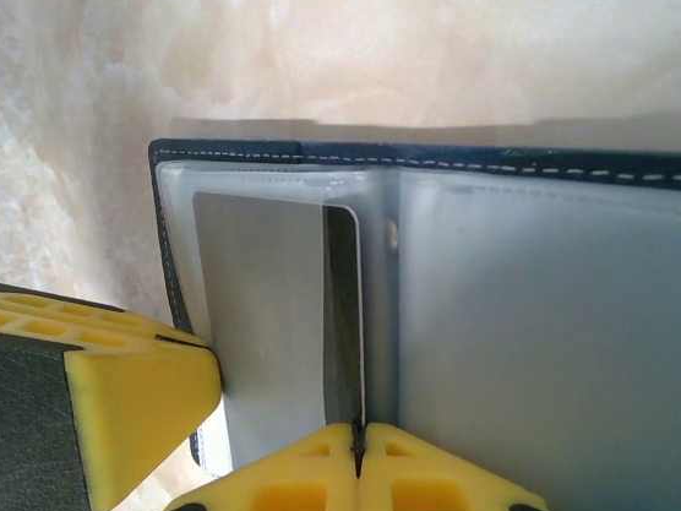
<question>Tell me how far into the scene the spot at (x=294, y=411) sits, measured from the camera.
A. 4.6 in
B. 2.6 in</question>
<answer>A.</answer>
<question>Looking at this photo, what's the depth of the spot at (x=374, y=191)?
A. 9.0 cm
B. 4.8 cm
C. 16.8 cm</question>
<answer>A.</answer>
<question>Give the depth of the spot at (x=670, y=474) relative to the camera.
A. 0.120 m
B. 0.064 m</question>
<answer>B.</answer>
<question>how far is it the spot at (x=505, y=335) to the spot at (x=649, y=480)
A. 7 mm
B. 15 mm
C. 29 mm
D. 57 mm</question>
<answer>C.</answer>
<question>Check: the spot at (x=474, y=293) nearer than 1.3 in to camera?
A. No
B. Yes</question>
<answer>A.</answer>
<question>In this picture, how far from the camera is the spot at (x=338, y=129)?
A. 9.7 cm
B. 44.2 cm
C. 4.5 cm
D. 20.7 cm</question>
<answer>A.</answer>
